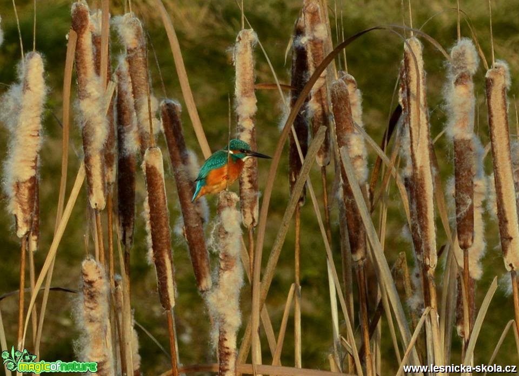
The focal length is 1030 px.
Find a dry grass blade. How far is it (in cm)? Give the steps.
Position in the image: (378, 256)
Opposite edges: (343, 147), (416, 363)
Apparent size = sqrt((416 - 343)**2 + (363 - 147)**2) = 228 px
Physical size ~ 29.4 cm
Depth = focal length * physical size / apparent size = 1030 * 29.4 / 228 = 132.8 cm
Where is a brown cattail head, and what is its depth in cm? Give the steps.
Position in the image: (420, 149)
Opposite edges: (412, 39), (431, 270)
Apparent size = sqrt((431 - 412)**2 + (270 - 39)**2) = 232 px
Physical size ~ 29.9 cm
Depth = focal length * physical size / apparent size = 1030 * 29.9 / 232 = 132.7 cm
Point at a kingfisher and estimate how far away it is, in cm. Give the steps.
Position in the image: (221, 168)
Opposite edges: (191, 199), (249, 145)
Apparent size = sqrt((249 - 191)**2 + (199 - 145)**2) = 79 px
Physical size ~ 11.9 cm
Depth = focal length * physical size / apparent size = 1030 * 11.9 / 79 = 155.2 cm
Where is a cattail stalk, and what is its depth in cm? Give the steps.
Position in the image: (296, 161)
Opposite edges: (296, 366), (301, 18)
Apparent size = sqrt((301 - 296)**2 + (366 - 18)**2) = 348 px
Physical size ~ 51.3 cm
Depth = focal length * physical size / apparent size = 1030 * 51.3 / 348 = 151.8 cm
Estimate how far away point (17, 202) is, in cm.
133.1
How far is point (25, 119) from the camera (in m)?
1.317
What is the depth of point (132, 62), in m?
1.319
